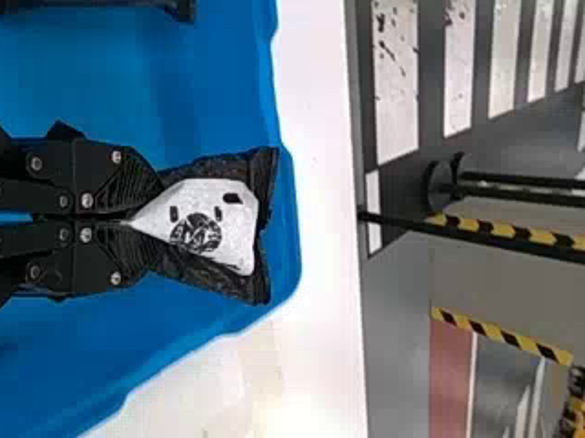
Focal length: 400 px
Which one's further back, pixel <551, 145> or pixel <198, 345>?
pixel <551, 145>
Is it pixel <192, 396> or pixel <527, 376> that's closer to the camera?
pixel <192, 396>
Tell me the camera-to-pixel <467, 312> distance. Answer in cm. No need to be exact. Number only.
245
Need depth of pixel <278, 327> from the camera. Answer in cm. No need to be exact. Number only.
43
